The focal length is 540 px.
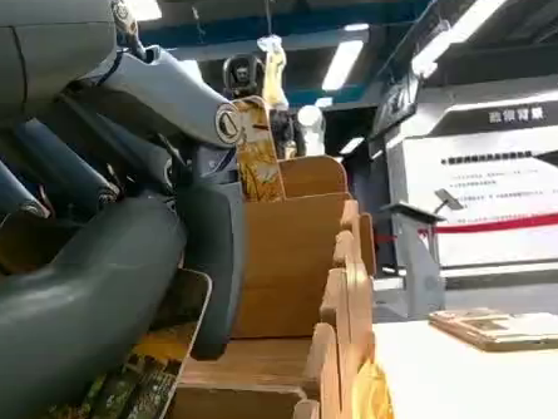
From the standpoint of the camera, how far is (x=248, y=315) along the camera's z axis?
25.3 cm

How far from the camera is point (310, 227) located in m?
0.247

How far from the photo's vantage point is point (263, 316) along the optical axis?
25.3 cm

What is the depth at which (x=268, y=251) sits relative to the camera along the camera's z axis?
0.248m

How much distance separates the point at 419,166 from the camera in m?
6.043

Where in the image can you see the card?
(126, 404)

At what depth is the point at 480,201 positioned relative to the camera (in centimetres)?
602.8

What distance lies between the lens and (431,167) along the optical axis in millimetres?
6049

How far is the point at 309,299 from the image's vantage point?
0.824ft
